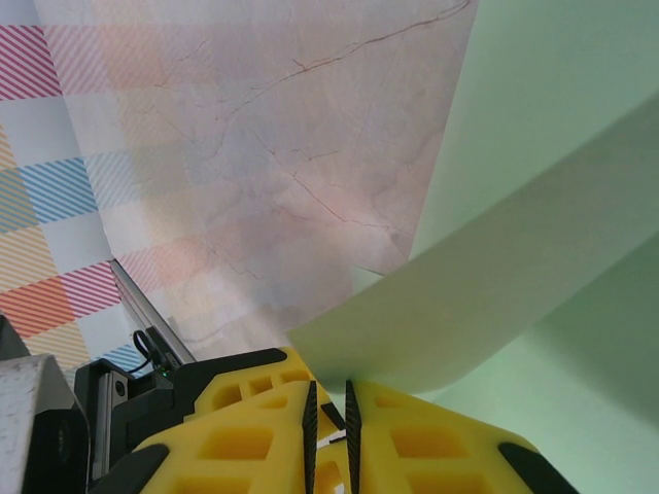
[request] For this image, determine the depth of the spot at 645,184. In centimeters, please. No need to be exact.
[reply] ~7 cm
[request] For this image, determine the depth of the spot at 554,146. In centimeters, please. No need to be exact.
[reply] ~8 cm
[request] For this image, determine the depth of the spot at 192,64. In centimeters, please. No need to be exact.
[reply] ~20 cm
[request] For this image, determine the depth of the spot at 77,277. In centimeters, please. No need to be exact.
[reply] ~65 cm
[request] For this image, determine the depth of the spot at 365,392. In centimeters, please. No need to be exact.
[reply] ~8 cm
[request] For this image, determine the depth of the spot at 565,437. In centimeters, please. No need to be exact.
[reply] ~10 cm
